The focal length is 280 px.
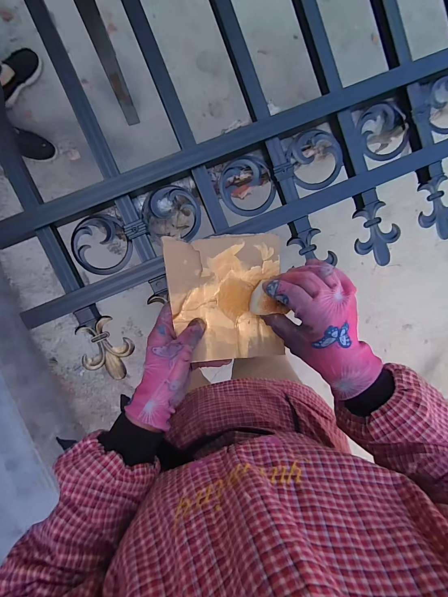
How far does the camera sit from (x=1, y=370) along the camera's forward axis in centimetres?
92.3

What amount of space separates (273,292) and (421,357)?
142.2cm

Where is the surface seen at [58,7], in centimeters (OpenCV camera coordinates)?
(-61.1, -107.5, 103.6)

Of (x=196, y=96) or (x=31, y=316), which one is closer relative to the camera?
(x=31, y=316)

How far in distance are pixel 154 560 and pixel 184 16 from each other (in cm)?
156.2

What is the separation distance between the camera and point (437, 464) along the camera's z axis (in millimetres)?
287

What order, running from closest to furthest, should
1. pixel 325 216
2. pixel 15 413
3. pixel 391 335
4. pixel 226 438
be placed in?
pixel 226 438 → pixel 15 413 → pixel 325 216 → pixel 391 335

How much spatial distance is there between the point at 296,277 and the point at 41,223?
1.341 feet

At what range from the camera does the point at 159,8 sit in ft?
3.599

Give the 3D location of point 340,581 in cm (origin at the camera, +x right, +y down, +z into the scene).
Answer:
(7.5, 18.1, 17.9)

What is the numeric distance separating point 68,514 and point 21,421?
2.952ft

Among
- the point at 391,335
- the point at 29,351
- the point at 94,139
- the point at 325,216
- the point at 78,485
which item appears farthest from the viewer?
the point at 391,335

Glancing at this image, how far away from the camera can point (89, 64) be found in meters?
1.114

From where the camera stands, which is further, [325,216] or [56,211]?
[325,216]

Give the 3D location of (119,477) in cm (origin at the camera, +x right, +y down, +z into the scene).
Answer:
(-10.0, 17.2, 27.0)

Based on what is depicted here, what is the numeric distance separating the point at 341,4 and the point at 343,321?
1.520 meters

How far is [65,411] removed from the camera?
3.782 ft

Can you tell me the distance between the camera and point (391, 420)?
0.910 ft

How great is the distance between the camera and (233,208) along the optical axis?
1.600ft

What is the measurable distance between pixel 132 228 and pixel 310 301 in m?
0.324

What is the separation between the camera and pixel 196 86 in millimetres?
1106

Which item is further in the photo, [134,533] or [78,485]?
[78,485]

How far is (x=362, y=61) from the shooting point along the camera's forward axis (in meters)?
1.120
